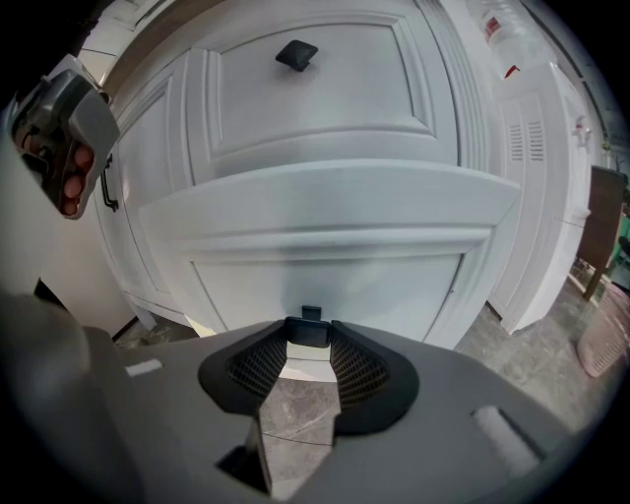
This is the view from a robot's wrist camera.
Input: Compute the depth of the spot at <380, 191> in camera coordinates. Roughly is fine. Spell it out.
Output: three inches
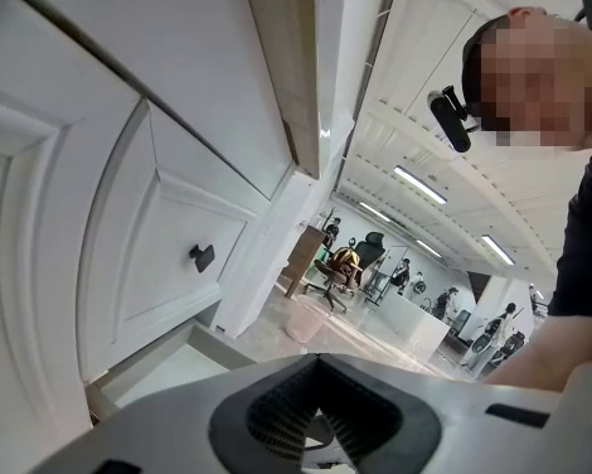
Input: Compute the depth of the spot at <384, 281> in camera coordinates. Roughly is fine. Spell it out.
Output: one hundred ninety-four inches
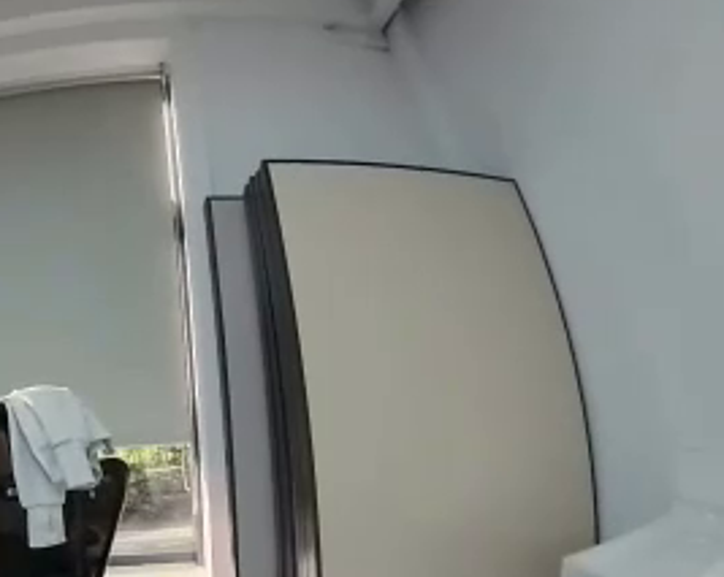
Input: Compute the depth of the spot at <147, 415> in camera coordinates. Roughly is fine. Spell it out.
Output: fifty-five inches
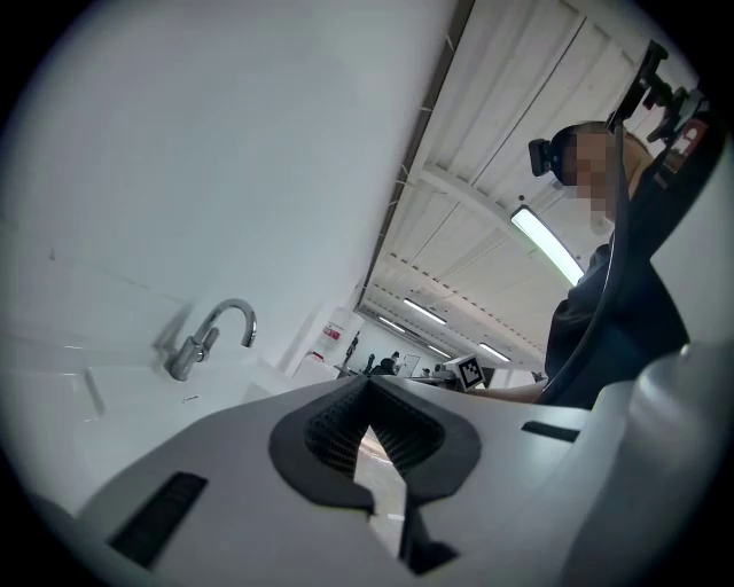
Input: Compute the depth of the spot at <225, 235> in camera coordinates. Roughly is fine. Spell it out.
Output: thirteen inches
